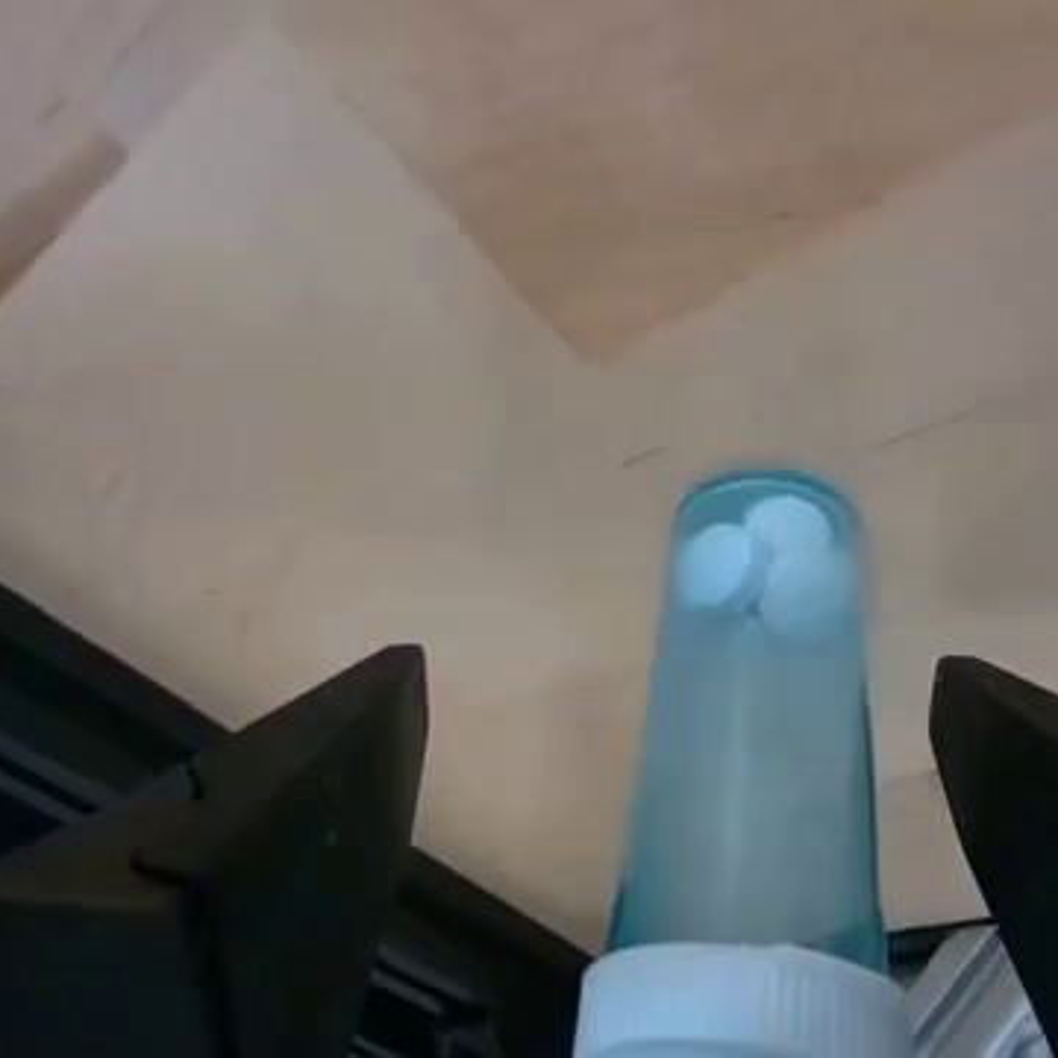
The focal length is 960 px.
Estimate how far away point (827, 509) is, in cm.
10.7
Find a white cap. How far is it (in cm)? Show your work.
Pixel: (680, 1000)
Edge pixels: (583, 1000), (903, 1000)
Apparent size = 903 - 583 = 320 px
Physical size ≈ 2.4 cm
Distance = focal length × physical size / apparent size = 960 × 2.4 / 320 = 7.2 cm
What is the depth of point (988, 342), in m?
0.092
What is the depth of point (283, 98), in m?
0.085
